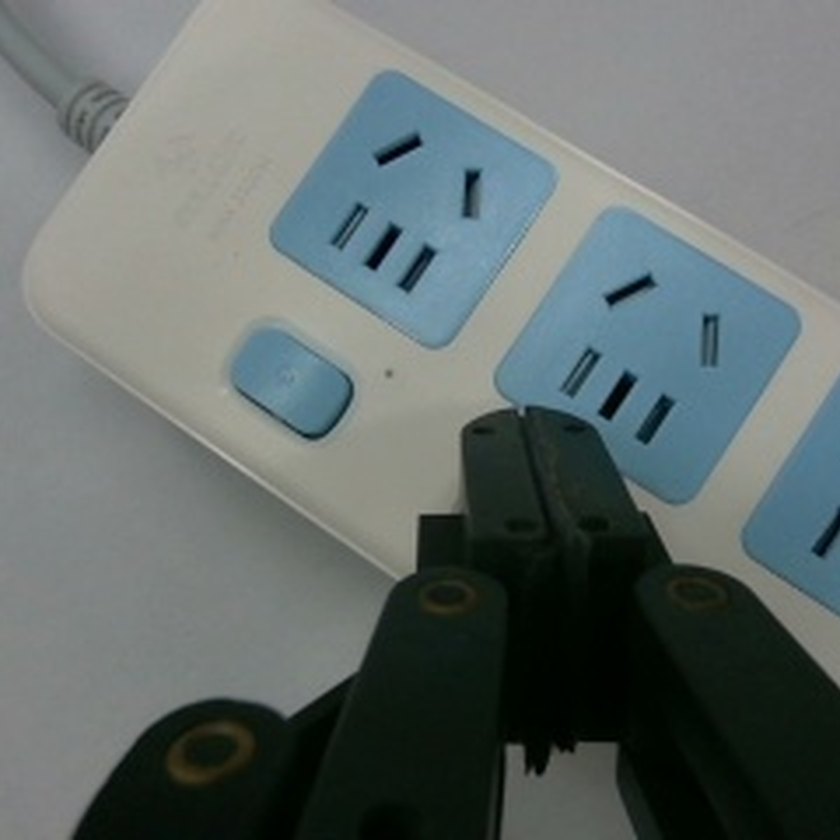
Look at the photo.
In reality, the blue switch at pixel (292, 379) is 1.1 cm wide.
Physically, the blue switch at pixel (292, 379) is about 1.8 cm in length.
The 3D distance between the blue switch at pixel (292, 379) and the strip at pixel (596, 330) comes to 4.6 cm.
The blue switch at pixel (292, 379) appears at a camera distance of 11.5 cm.
